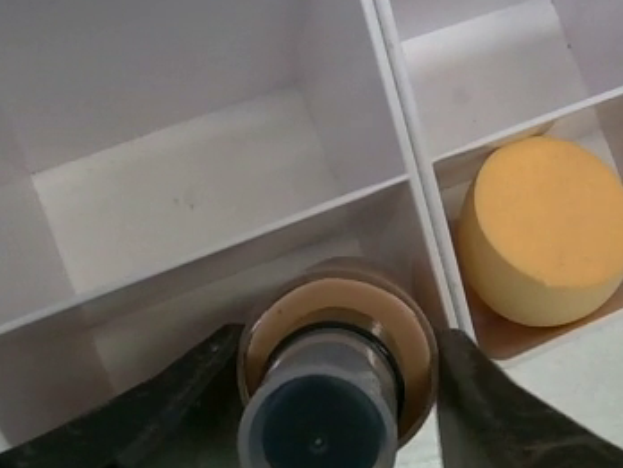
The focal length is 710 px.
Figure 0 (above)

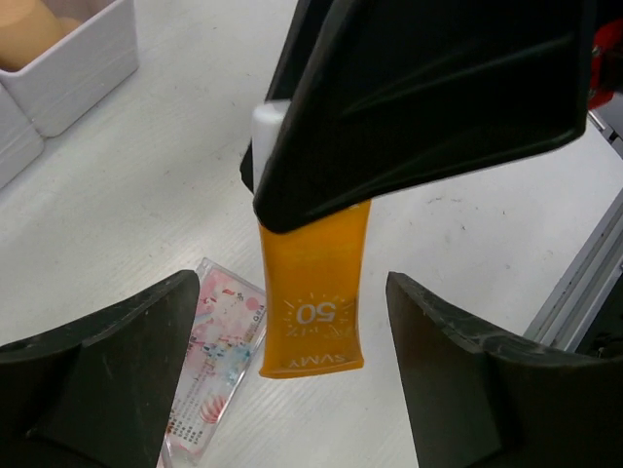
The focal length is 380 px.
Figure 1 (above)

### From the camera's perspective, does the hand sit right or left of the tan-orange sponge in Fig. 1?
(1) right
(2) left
1

